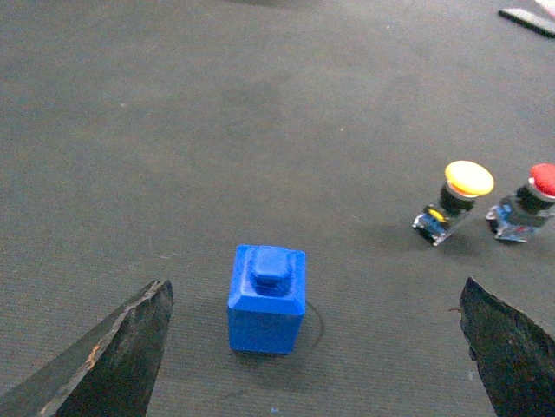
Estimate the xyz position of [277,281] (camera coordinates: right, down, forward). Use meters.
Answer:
(-0.005, 0.037, 0.200)

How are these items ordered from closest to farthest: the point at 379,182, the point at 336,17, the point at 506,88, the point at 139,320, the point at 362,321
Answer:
1. the point at 139,320
2. the point at 362,321
3. the point at 379,182
4. the point at 506,88
5. the point at 336,17

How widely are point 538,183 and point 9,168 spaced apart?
499mm

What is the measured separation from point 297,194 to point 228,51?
347 mm

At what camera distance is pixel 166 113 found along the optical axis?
443 mm

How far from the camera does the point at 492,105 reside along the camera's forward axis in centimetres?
56.4

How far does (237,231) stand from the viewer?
325mm

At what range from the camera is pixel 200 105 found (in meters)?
0.46

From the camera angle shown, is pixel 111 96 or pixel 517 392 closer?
pixel 517 392

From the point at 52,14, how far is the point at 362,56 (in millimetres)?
545

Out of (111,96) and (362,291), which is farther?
(111,96)

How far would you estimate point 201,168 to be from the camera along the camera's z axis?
37.8cm

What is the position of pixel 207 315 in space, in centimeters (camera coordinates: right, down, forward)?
(-6.0, 7.6, 26.7)

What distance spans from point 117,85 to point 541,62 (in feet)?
2.63

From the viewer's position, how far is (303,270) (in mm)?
221

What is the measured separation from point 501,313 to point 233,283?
0.488 feet

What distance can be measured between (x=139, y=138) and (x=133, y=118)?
0.04 m

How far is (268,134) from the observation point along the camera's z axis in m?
0.43

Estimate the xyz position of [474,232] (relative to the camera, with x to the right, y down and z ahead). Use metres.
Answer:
(0.193, 0.016, 0.357)

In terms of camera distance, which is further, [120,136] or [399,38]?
[399,38]

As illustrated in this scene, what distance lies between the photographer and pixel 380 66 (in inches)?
24.18

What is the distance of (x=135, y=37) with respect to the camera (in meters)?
0.58

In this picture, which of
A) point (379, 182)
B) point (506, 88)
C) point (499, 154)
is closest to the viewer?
point (379, 182)
